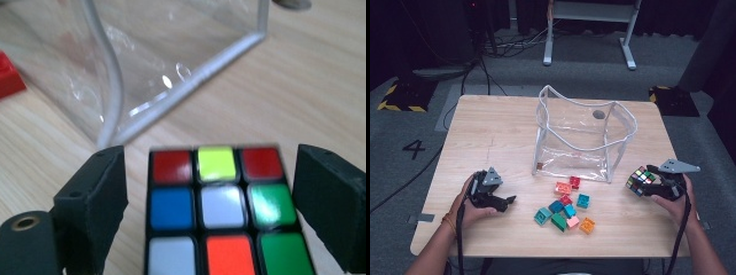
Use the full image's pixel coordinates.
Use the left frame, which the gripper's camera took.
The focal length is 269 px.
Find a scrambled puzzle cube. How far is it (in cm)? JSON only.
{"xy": [220, 212], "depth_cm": 10.2}
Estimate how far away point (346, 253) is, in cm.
6.9
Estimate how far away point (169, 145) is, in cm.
18.4
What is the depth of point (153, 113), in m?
0.201
